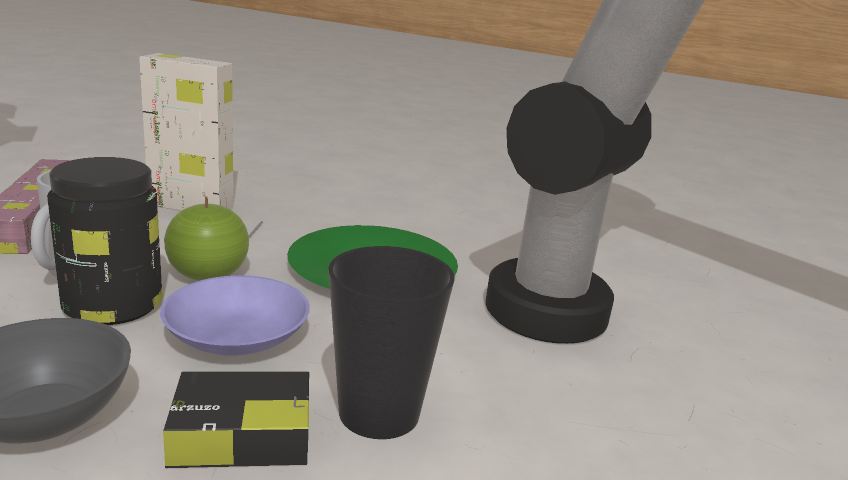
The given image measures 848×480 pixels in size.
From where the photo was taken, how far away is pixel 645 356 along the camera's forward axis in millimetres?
597

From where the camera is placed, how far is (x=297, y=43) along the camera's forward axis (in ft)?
7.466

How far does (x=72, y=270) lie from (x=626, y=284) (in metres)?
0.538

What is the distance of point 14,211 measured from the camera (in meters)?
0.663

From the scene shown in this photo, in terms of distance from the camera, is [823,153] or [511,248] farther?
[823,153]

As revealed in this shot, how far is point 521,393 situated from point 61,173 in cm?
39.5

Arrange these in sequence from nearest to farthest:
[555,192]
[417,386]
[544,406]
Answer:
[417,386] < [544,406] < [555,192]

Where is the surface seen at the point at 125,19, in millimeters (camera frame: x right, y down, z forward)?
(-1066, -787, 2408)

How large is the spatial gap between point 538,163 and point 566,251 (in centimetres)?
8.4

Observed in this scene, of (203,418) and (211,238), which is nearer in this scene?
(203,418)

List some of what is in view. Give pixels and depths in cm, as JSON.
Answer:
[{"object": "box", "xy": [188, 129], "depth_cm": 76.1}, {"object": "jar", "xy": [105, 239], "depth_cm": 52.3}]

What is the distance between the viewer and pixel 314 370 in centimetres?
52.7

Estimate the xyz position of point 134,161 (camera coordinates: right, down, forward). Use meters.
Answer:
(-0.243, -0.066, 0.566)

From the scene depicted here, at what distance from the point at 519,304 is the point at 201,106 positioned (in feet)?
1.370

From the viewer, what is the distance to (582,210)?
57.7 cm

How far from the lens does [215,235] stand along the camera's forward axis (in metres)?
0.609

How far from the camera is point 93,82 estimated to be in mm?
1401

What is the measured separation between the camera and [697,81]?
7.895 feet
